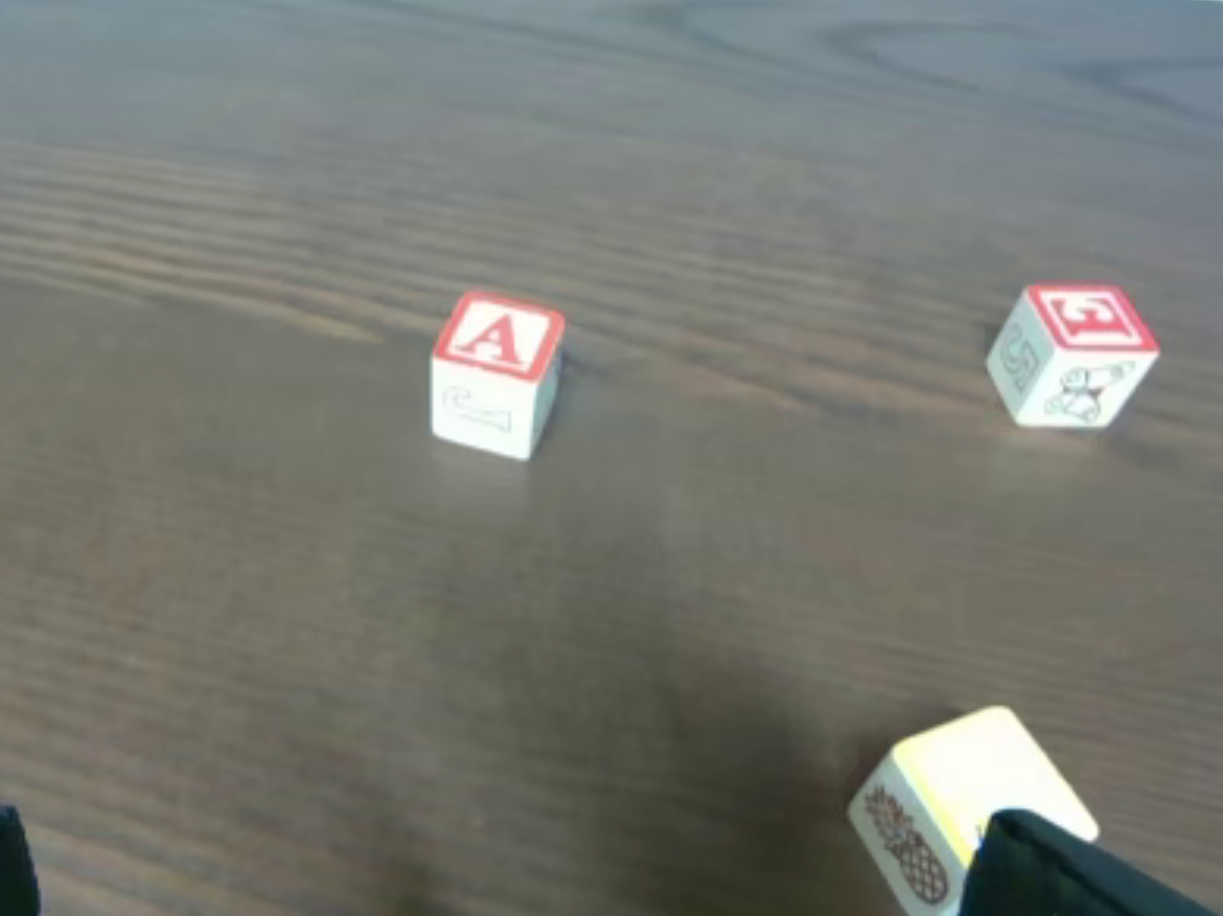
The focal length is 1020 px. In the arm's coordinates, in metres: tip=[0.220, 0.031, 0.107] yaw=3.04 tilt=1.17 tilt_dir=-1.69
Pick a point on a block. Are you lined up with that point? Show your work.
Block: pixel (967, 770)
Spot straight below the gripper: below the picture
Error right in the picture ≈ 0.099 m
Error up in the picture ≈ 0.054 m
Picture right, in the arm's axes = (cos(yaw), sin(yaw)) = (cos(3.04), sin(3.04)) = (-0.995, 0.101)
Picture up, in the arm's axes = (-sin(yaw), cos(yaw)) = (-0.101, -0.995)
Move = error right × picture right + error up × picture up = 0.099 × (-0.995, 0.101) + 0.054 × (-0.101, -0.995) = (-0.104, -0.044) m
Goal = tip + move = (0.220, 0.031) + (-0.104, -0.044) = (0.116, -0.013) m
Distance to move = √((-0.104)² + (-0.044)²) = 0.113 m
Lined up (within 0.02 m)? 0.113 ≥ 0.02, so no
